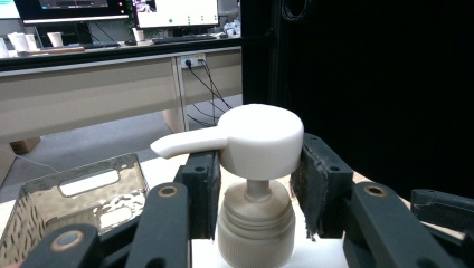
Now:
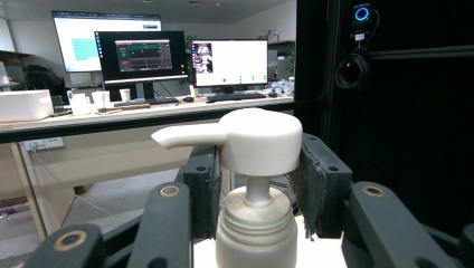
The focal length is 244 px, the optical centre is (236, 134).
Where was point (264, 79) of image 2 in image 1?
[215, 20]
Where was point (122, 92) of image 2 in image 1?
[51, 35]
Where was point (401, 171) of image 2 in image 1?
[342, 103]
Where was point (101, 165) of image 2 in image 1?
[34, 118]
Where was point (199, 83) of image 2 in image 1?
[142, 24]
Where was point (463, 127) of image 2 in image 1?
[394, 54]
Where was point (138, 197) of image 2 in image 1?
[89, 152]
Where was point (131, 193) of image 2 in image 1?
[81, 149]
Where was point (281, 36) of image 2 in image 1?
out of view
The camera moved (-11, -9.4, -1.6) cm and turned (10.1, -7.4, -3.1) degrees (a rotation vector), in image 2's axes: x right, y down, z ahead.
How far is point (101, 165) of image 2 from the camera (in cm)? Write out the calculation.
Same point in image 1: (34, 118)
Lens distortion: small
With the camera's turn undone = (34, 118) rotated by (-10.1, 7.4, 3.1) degrees = (82, 152)
Parallax in x = 82 - 101 = -19 px
Pixels from centre = 82 - 236 = -154 px
Depth = (focal length * move right - pixels from centre * move ahead) / parallax = (244 * (-11) - (-154) * (-1.6)) / (-19) = (-2684 - 246.4) / (-19) = -2930.4 / (-19) = 154.2 cm
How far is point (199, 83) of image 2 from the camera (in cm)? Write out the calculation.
Same point in image 1: (142, 24)
Lens distortion: small
With the camera's turn undone = (142, 24) rotated by (-10.1, 7.4, 3.1) degrees = (185, 72)
Parallax in x = 185 - 199 = -14 px
Pixels from centre = 185 - 236 = -51 px
Depth = (focal length * move right - pixels from centre * move ahead) / parallax = (244 * (-11) - (-51) * (-1.6)) / (-14) = (-2684 - 81.6) / (-14) = -2765.6 / (-14) = 197.5 cm
